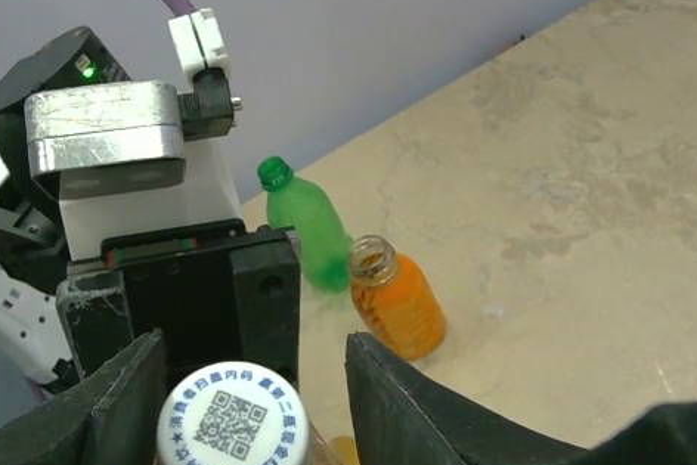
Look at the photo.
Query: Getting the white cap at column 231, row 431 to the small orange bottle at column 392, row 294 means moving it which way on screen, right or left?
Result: Right.
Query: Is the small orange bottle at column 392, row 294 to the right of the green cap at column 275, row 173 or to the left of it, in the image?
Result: Right.
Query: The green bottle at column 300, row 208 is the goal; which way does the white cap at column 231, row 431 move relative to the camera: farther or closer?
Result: Farther.
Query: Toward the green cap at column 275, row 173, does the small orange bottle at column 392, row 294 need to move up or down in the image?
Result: Up.
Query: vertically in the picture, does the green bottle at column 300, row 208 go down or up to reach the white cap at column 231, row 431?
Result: Down.
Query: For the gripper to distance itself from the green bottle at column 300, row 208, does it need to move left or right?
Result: Left.
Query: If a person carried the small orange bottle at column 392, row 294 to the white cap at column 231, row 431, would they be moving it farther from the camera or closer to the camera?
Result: Closer.
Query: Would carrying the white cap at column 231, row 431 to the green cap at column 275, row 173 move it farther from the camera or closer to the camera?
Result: Farther.
